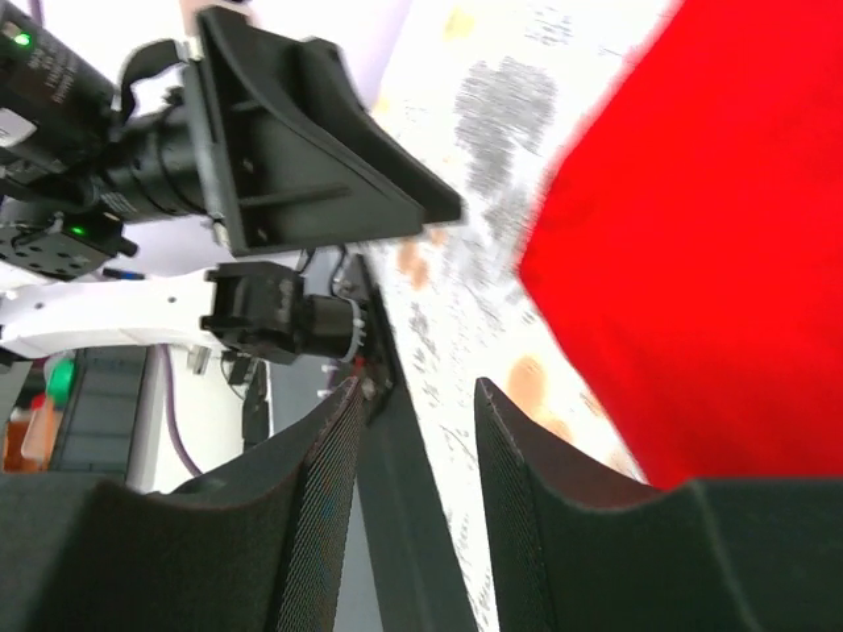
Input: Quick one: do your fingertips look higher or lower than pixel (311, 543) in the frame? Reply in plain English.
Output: The fingertips are higher in the frame.
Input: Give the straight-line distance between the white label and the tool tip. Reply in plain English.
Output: It measures 0.222 m.
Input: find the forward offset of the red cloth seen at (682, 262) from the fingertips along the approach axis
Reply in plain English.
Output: Looks like 0.071 m.
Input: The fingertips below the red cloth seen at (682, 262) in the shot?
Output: Yes.
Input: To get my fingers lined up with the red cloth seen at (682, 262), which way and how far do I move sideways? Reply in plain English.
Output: Should be 0.106 m right.
